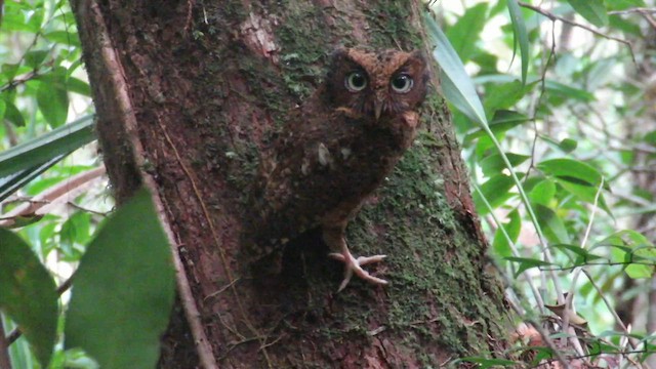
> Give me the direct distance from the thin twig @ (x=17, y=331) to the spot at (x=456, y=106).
About 42.1 cm apart.
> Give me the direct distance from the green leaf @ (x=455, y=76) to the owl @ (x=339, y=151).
About 25.4 cm apart.
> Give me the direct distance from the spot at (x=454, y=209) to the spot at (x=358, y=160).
About 15.8 cm apart.
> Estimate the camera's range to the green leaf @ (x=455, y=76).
That's 100.3 cm.
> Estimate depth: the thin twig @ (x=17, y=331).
81.9 cm.
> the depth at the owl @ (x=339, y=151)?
Close to 78.4 cm.
